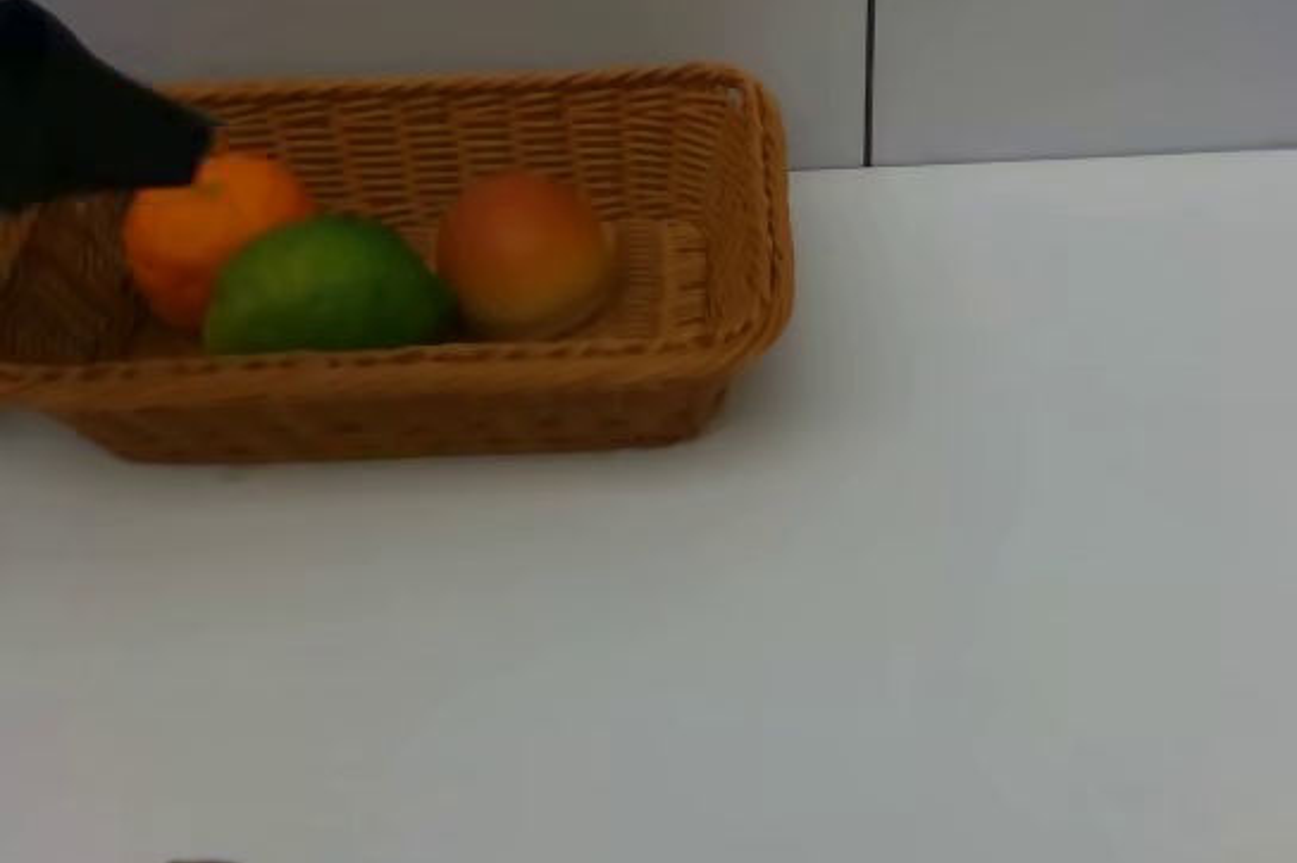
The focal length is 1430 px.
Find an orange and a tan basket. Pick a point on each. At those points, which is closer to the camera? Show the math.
Orange: at (182, 234), depth ≈ 52.0 cm
Tan basket: at (675, 151), depth ≈ 58.8 cm
Depths: 52.0 < 58.8
Closer: orange
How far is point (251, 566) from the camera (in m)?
0.492
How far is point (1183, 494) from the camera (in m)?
0.500
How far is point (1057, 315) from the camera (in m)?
0.568
